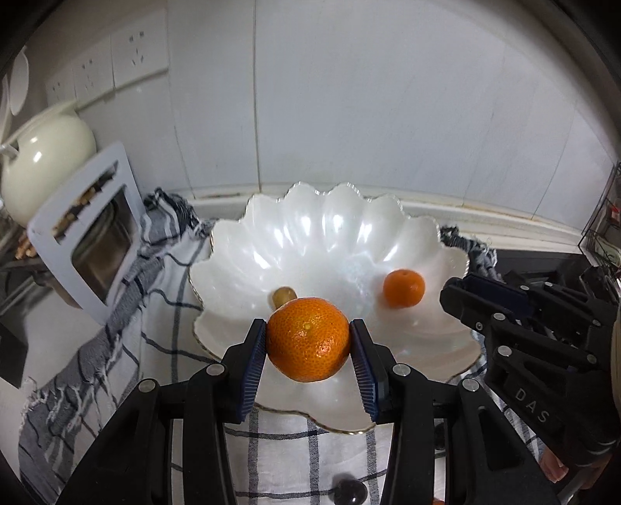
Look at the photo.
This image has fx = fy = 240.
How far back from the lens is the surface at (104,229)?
21.7 centimeters
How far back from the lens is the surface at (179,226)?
29.6 centimeters
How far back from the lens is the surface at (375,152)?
28.9 centimeters
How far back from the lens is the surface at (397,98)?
22.9 centimeters
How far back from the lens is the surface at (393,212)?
29.8 centimeters
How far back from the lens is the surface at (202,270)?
20.4 centimeters
